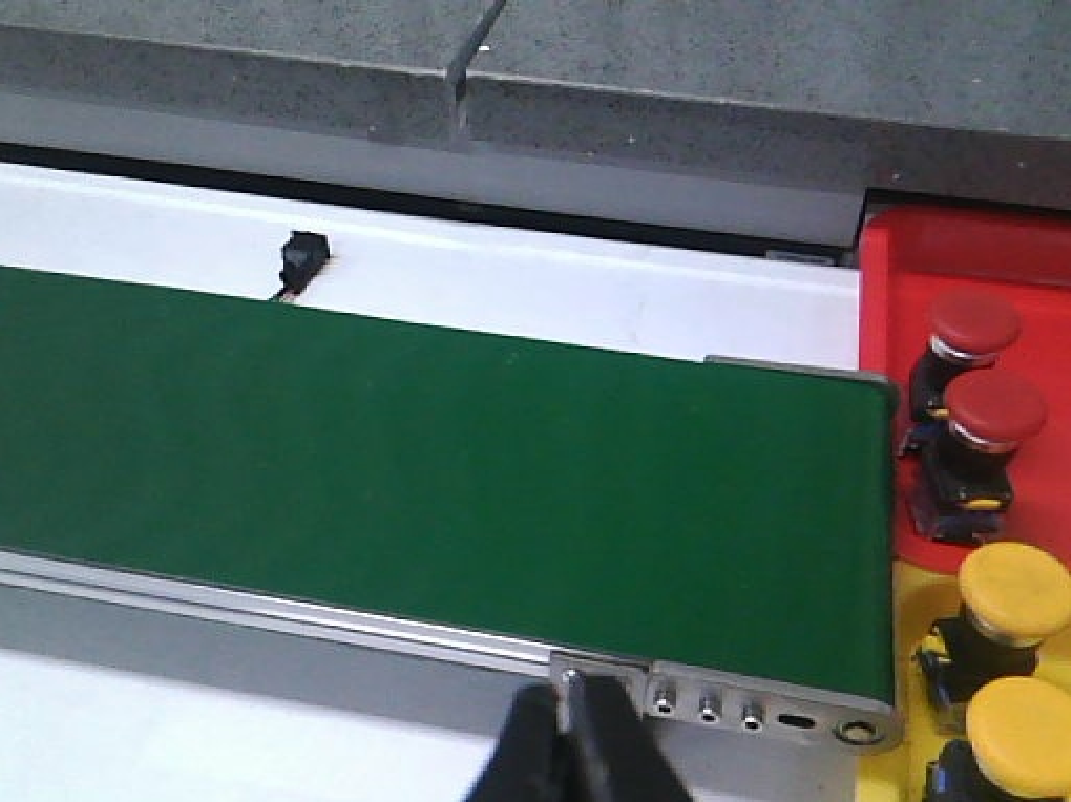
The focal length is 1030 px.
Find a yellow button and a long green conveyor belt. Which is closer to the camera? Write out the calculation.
Yellow button: pixel (1034, 735), depth ≈ 30.3 cm
Long green conveyor belt: pixel (599, 502), depth ≈ 38.0 cm
Depths: 30.3 < 38.0
Closer to the camera: yellow button
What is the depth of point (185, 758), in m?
0.39
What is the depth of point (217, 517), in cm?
37.6
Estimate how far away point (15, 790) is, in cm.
38.1
